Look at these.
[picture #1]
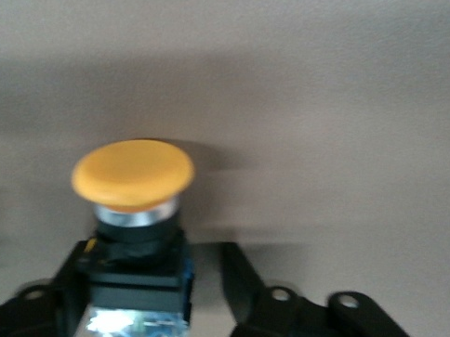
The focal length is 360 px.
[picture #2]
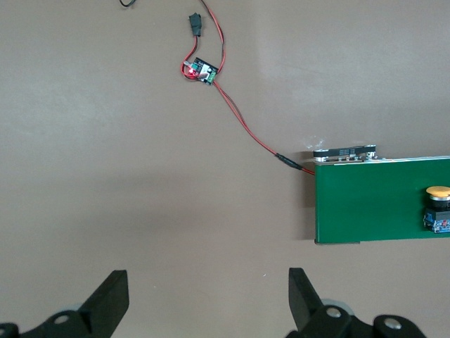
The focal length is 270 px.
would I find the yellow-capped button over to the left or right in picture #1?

left

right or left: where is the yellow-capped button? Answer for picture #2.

right

